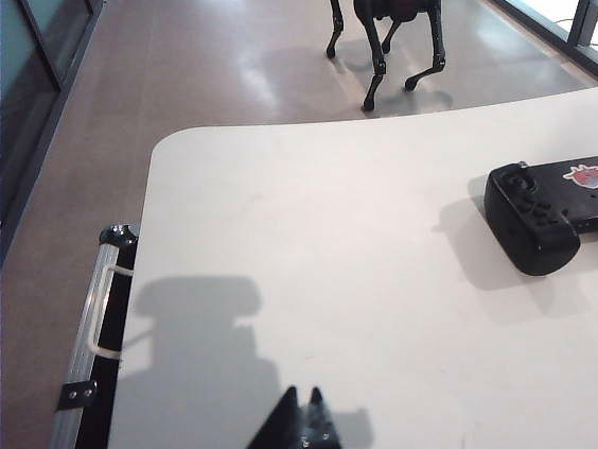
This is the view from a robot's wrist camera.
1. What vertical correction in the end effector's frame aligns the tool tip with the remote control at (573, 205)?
11.6 cm down.
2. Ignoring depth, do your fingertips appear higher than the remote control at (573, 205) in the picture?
No.
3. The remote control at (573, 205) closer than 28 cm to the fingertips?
No.
